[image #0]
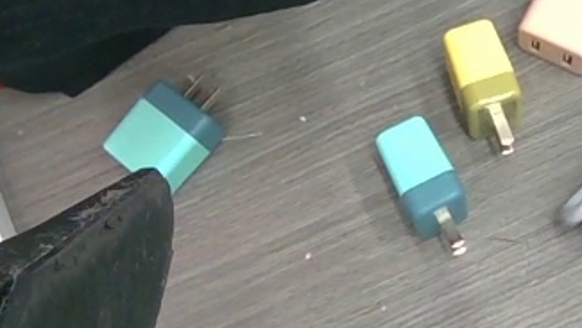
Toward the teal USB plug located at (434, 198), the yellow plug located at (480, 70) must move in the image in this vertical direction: down.
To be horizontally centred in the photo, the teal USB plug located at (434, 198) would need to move left.
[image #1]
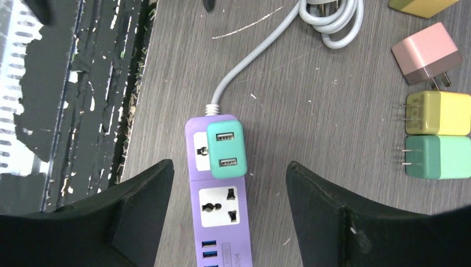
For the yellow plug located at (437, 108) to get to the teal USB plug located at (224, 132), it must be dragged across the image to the left.
